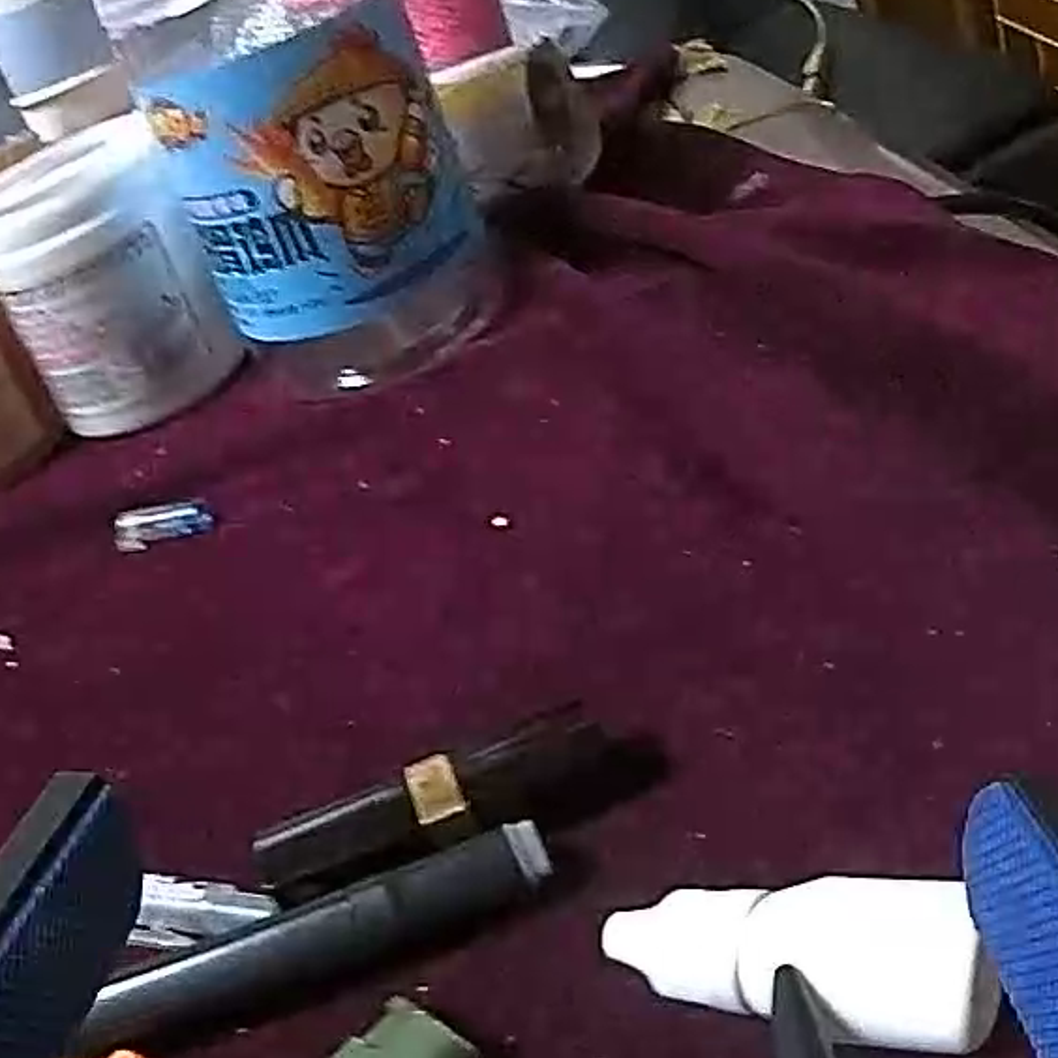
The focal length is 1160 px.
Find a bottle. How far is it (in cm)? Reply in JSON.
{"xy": [301, 130], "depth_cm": 34.4}
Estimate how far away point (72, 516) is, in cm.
38.3
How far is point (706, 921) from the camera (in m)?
0.170
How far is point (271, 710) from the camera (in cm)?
27.1
